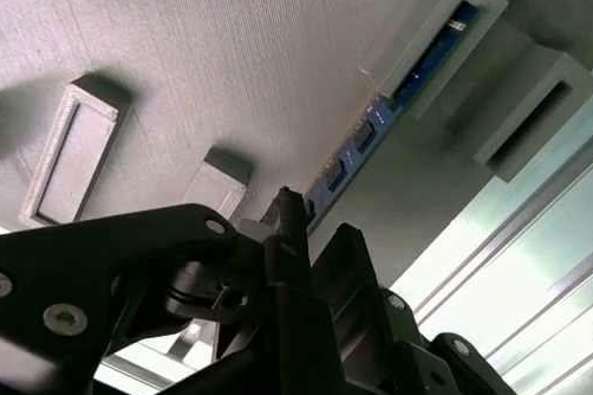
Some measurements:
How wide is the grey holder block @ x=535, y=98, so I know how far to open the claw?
The grey holder block @ x=535, y=98 has a width of 2.3 centimetres.
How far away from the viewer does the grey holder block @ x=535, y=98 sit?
The range from the camera to the grey holder block @ x=535, y=98 is 12.7 centimetres.
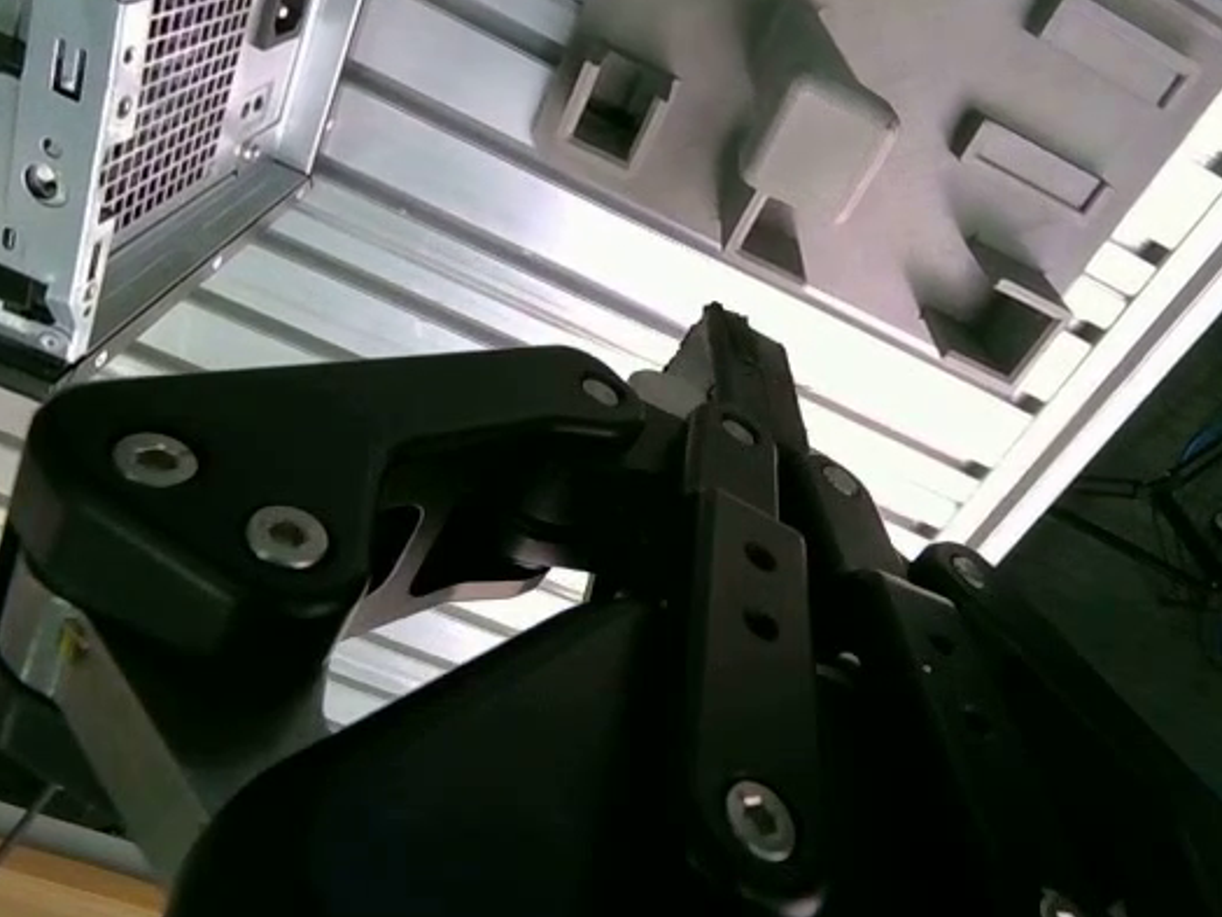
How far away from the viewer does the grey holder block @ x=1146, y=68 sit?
The range from the camera to the grey holder block @ x=1146, y=68 is 31.7 centimetres.
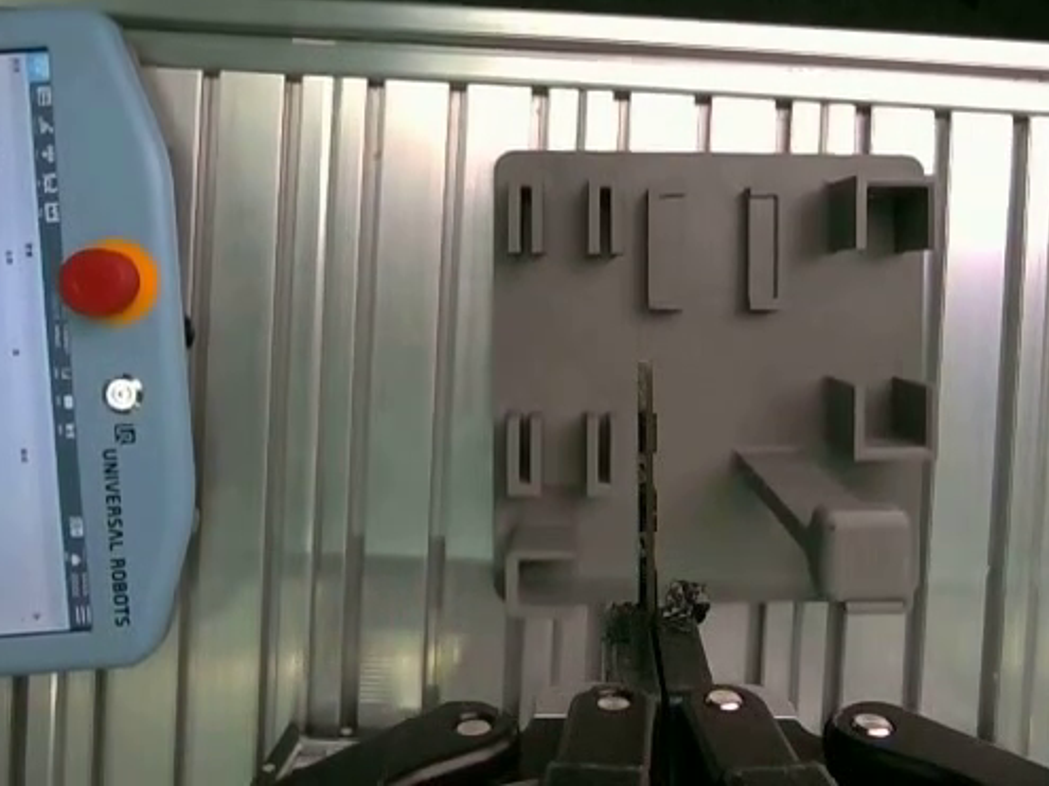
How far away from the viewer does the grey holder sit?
The range from the camera to the grey holder is 39.5 centimetres.
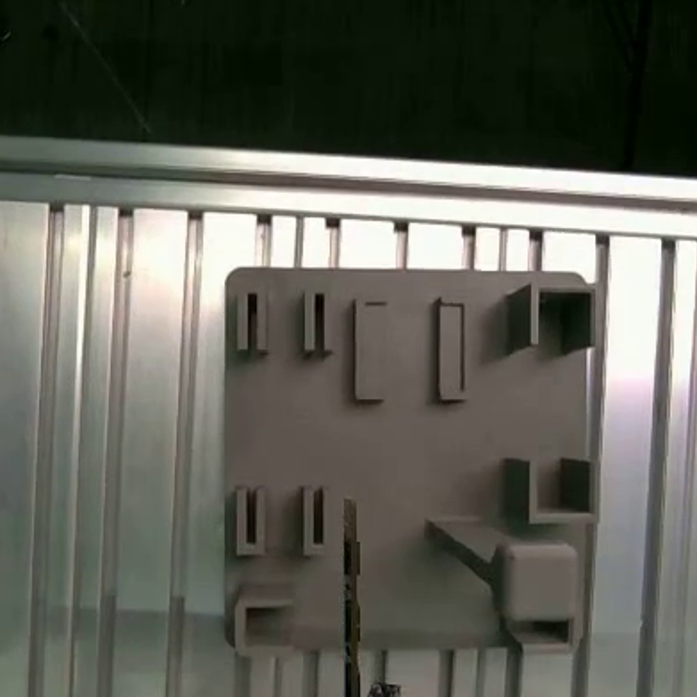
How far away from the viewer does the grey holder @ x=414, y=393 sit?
The range from the camera to the grey holder @ x=414, y=393 is 40.2 centimetres.
